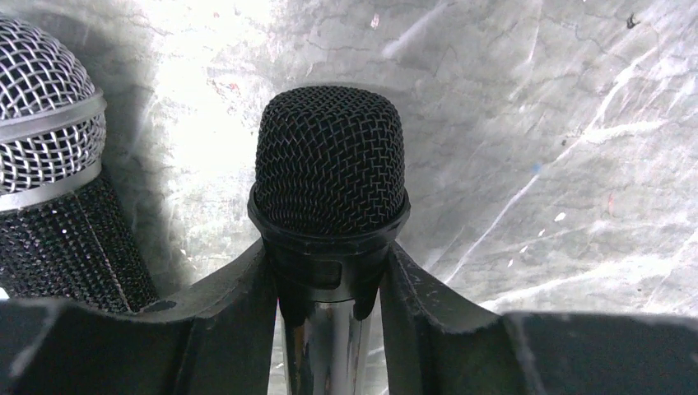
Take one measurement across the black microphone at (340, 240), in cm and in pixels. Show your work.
Real size ≈ 3.7 cm
Opposite edges: (263, 240), (393, 240)
Size in pixels = 393 − 263 = 130 px
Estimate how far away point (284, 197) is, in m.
0.094
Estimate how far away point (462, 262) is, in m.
0.162
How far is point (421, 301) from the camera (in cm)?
8.2
